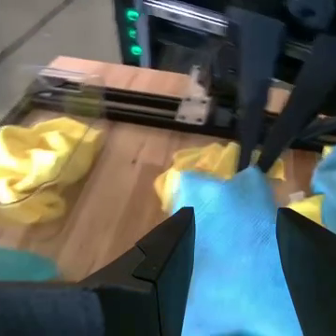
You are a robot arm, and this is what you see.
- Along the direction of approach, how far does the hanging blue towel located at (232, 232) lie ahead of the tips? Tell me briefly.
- Approx. 1.1cm.
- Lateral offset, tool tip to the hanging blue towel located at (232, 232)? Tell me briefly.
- It comes to 0.2cm to the left.
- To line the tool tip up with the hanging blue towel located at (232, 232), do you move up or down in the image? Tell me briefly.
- Down, in the image.
